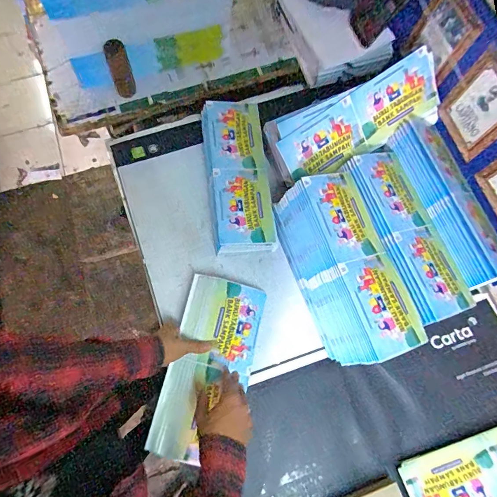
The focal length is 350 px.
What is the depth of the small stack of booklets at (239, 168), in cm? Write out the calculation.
Edges: (228, 102), (247, 251)
Real size ≈ 30.0 cm
Size in the image = √((247 − 228)² + (251 − 102)²) = 150 px
Depth = focal length × real size ÷ size in the image = 350 × 30.0 ÷ 150 = 70.0 cm
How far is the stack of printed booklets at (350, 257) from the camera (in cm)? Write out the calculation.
Edges: (304, 177), (383, 362)
Real size ≈ 34.7 cm
Size in the image = √((383 − 304)² + (362 − 177)²) = 201 px
Depth = focal length × real size ÷ size in the image = 350 × 34.7 ÷ 201 = 60.4 cm
